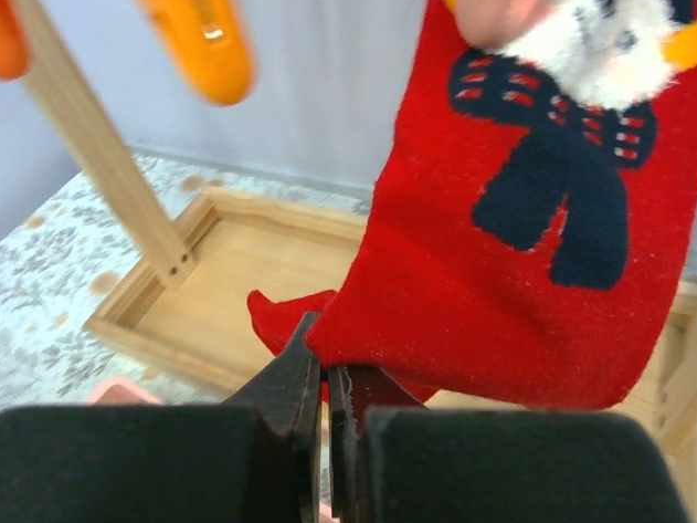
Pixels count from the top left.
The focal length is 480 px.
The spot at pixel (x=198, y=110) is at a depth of 69 centimetres.
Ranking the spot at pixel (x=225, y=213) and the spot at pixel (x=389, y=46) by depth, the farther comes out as the spot at pixel (x=225, y=213).
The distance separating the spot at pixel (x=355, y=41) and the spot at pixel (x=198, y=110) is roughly 29 centimetres.
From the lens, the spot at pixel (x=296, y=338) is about 12 centimetres away.
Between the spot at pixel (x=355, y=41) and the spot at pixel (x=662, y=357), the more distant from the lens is the spot at pixel (x=355, y=41).
